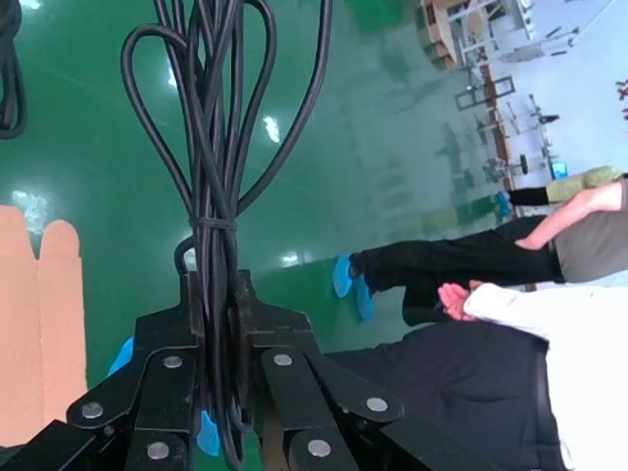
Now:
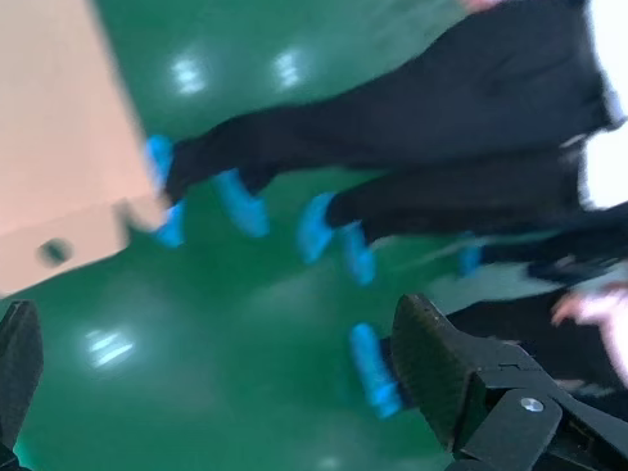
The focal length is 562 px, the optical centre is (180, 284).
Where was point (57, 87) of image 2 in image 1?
[21, 380]
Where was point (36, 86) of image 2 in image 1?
[1, 378]
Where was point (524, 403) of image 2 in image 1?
on the gripper
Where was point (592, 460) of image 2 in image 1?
on the gripper
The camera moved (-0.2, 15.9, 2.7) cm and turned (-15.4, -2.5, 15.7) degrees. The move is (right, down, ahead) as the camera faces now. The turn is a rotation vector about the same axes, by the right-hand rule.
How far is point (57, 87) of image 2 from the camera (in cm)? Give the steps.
Match in image 1: (21, 380)
Lens distortion: small
Corrected for the turn = (21, 380) rotated by (15.4, 2.5, -15.7) degrees = (60, 265)
Disparity in y = 265 − 87 = 178 px
Pixels from centre = 265 − 284 = -19 px
Depth = (focal length × move down − pixels from centre × move ahead) / disparity = (562 × 15.9 − (-19) × 2.7) / 178 = (8935.8 − (-51.3)) / 178 = 8987.1 / 178 = 50.5 cm
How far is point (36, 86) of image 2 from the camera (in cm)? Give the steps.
Match in image 1: (1, 378)
Lens distortion: small
Corrected for the turn = (1, 378) rotated by (15.4, 2.5, -15.7) degrees = (41, 268)
Disparity in y = 268 − 86 = 182 px
Pixels from centre = 268 − 284 = -16 px
Depth = (focal length × move down − pixels from centre × move ahead) / disparity = (562 × 15.9 − (-16) × 2.7) / 182 = (8935.8 − (-43.2)) / 182 = 8979 / 182 = 49.3 cm
